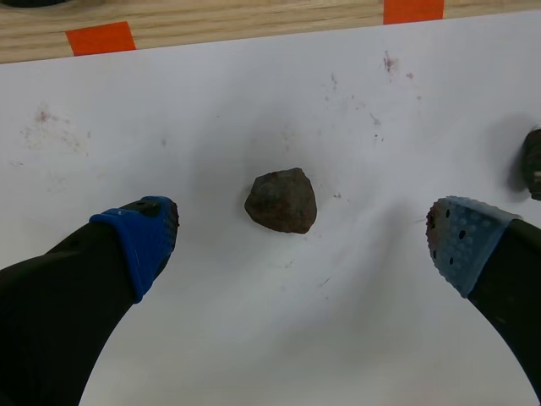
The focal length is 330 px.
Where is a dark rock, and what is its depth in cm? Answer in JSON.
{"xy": [281, 202], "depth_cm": 11.0}
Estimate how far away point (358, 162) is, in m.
0.127
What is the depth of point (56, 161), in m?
0.119
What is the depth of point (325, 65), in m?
0.113
